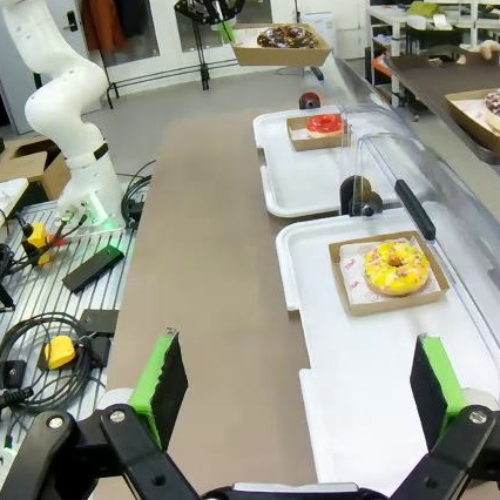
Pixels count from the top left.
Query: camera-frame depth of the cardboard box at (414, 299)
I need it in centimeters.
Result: roughly 54.7 cm
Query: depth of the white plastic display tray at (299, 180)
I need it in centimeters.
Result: roughly 84.0 cm
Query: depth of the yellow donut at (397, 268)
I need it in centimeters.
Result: roughly 57.8 cm
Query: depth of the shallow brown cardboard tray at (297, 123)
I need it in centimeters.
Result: roughly 102.8 cm
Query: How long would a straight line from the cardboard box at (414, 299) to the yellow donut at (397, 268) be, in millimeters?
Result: roughly 53 mm
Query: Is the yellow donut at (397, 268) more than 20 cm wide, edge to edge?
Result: nope
